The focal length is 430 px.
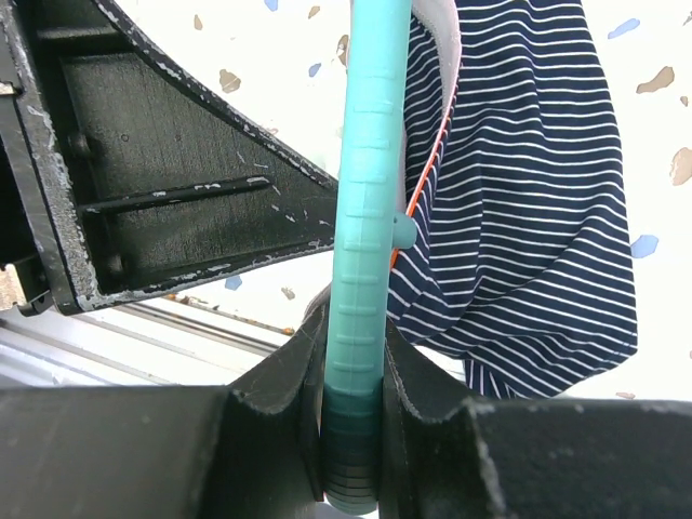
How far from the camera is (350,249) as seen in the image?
7.7 cm

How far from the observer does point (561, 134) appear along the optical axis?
9.10 inches

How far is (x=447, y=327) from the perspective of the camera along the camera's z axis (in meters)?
0.24

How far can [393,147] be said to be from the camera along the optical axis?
7.6cm

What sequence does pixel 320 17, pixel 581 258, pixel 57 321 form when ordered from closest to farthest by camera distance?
1. pixel 581 258
2. pixel 320 17
3. pixel 57 321

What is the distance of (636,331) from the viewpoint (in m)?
0.23

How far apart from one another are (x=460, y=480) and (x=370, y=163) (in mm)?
53

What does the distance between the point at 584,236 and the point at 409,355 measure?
0.569 ft

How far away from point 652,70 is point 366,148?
0.769 ft

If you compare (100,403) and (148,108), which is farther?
(148,108)

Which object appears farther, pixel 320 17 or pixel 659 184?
pixel 320 17

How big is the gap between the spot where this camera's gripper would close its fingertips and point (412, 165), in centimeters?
12.3

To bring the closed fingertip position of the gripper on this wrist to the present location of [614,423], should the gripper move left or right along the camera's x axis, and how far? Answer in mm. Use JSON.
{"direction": "right", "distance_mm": 21}

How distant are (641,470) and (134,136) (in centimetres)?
11.8

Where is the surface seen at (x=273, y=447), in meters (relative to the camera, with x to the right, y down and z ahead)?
(-0.010, 0.022, 0.051)

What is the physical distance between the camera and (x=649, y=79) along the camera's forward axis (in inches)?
8.92

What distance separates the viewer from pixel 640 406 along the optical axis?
0.03 meters

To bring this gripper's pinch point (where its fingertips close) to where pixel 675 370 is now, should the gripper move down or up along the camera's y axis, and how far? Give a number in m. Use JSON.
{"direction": "down", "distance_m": 0.040}

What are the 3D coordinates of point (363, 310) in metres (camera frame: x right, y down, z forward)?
(0.002, 0.008, 0.079)

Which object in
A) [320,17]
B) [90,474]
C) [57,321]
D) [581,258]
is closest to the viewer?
[90,474]

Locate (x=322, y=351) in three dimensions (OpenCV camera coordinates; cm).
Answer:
(-0.8, 2.1, 10.3)

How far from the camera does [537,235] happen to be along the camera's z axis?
0.23m

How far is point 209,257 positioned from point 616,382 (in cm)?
23.8

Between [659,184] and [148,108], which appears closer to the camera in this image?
[148,108]

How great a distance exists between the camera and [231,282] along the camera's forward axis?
0.31m

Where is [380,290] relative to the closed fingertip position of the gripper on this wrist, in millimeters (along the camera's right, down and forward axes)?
(6, -13, -71)

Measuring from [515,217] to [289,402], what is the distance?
20.0cm
